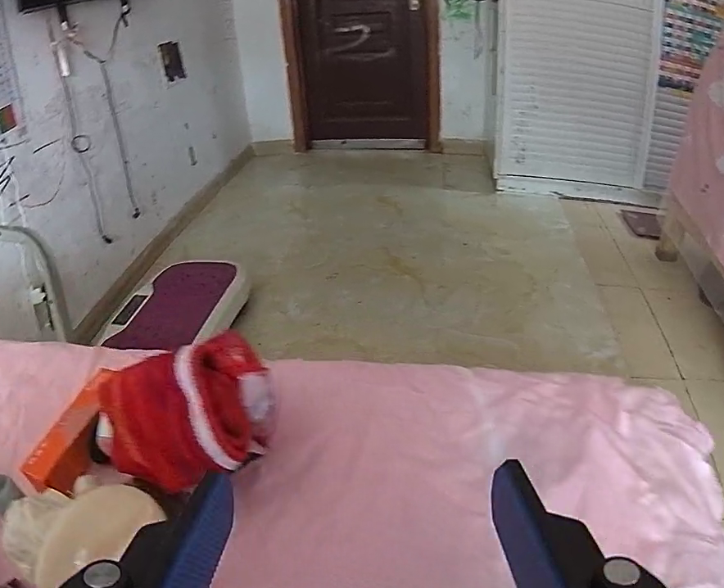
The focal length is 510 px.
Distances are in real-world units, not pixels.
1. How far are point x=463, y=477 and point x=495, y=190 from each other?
I'd say 2405 millimetres.
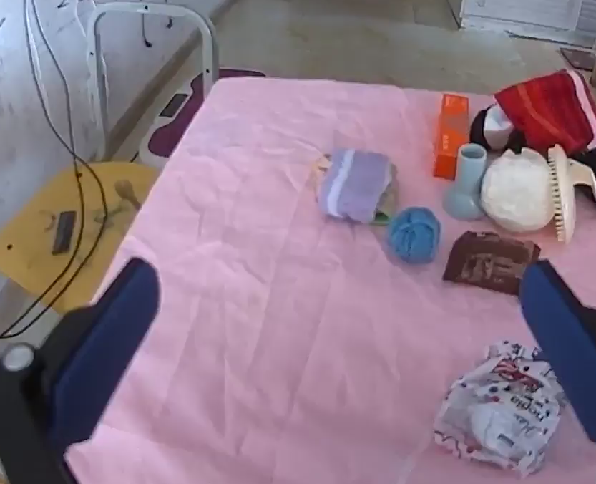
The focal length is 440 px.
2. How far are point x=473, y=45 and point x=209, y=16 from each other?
I'd say 1521 millimetres.
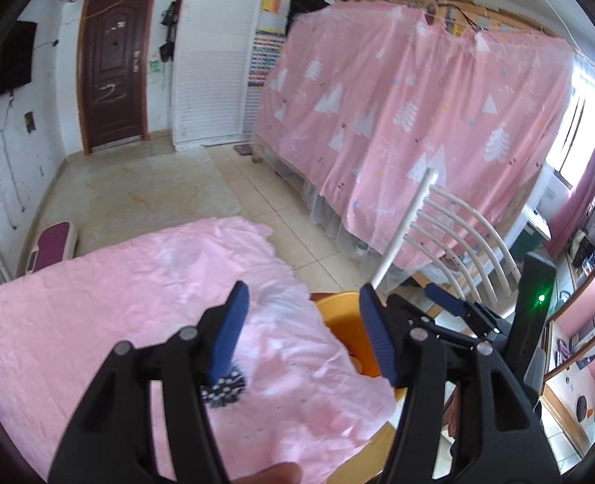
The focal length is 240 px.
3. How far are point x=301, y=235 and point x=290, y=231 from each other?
I'd say 74 millimetres.
